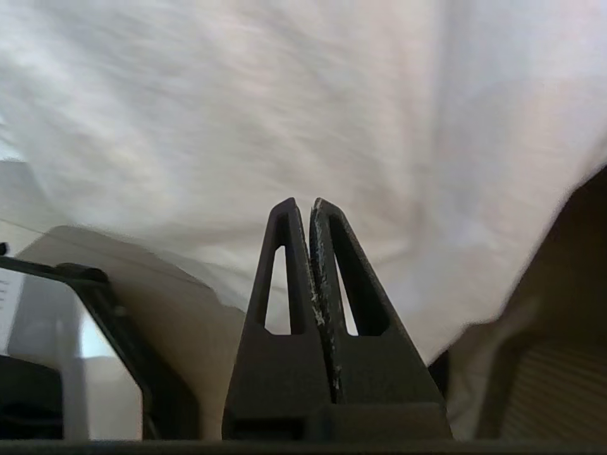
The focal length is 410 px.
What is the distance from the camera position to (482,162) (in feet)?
0.551

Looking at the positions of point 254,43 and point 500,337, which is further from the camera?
point 500,337

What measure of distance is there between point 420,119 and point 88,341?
0.442m

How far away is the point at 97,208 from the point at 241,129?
0.446 ft

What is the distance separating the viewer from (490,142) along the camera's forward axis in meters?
0.163

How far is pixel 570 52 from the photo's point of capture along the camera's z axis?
0.466 ft

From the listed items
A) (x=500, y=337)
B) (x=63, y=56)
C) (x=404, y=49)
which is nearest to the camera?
(x=404, y=49)

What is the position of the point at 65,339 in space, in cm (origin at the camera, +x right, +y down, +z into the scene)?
(-27.5, 12.9, 45.3)

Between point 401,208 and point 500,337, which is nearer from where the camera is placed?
point 401,208

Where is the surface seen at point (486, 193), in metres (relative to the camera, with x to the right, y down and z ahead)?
(0.075, -0.014, 0.172)

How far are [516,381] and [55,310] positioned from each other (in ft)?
2.039

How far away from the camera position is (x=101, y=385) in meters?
0.449

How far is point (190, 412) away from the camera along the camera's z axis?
23.78 inches

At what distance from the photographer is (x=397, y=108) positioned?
0.174 metres

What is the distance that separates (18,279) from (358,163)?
0.456 m

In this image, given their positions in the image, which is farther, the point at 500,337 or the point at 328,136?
the point at 500,337

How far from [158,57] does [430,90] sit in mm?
118

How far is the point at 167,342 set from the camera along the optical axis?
676 millimetres

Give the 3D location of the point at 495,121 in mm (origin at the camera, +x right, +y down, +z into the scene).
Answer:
(72, -40, 158)

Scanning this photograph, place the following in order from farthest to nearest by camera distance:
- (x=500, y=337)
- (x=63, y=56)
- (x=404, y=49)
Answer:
(x=500, y=337) → (x=63, y=56) → (x=404, y=49)

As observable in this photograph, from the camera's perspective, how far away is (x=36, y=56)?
0.643 ft

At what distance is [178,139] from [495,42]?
14.6 cm

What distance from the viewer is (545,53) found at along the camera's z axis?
14.3cm
